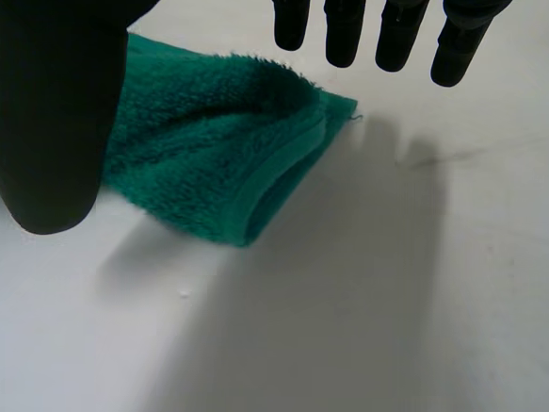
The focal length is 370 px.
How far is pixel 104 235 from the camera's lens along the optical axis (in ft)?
0.492

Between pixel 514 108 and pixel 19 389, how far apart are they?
267 millimetres

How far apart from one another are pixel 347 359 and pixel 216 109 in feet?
0.390

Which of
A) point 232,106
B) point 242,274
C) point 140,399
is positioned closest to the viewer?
point 140,399

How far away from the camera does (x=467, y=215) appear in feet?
0.518

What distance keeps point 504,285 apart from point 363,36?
215 mm

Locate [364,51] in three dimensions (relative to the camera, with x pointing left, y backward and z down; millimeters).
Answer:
(-65, -263, -111)

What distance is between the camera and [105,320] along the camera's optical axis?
12.7cm

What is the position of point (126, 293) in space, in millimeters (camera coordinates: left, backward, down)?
(53, -134, 32)

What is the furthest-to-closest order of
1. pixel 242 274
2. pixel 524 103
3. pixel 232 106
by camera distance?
pixel 524 103 → pixel 232 106 → pixel 242 274

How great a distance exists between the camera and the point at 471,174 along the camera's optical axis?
0.176 metres

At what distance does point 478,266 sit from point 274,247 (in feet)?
0.258

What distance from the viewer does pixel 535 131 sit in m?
0.201

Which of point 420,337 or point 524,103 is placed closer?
point 420,337

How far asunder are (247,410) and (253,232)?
0.210ft

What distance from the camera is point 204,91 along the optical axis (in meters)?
0.169

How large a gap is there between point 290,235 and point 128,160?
3.22 inches

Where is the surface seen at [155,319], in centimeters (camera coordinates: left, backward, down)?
(4.1, -12.8, 3.9)

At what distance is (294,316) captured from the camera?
0.419 feet

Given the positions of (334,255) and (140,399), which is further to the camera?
(334,255)

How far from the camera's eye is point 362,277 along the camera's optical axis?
13.7 cm

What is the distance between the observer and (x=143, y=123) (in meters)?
0.171

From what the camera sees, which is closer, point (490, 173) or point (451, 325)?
point (451, 325)
